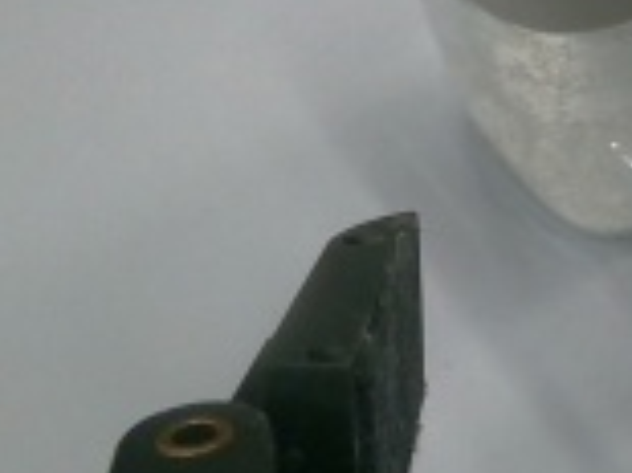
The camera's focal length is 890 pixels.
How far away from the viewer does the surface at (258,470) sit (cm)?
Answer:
6.9
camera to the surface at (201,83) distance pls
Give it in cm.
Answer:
26.9
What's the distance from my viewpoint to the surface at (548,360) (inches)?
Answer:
7.2
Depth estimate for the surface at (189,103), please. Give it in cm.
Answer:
26.6
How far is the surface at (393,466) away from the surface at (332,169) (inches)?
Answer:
6.0
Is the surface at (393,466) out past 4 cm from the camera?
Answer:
yes
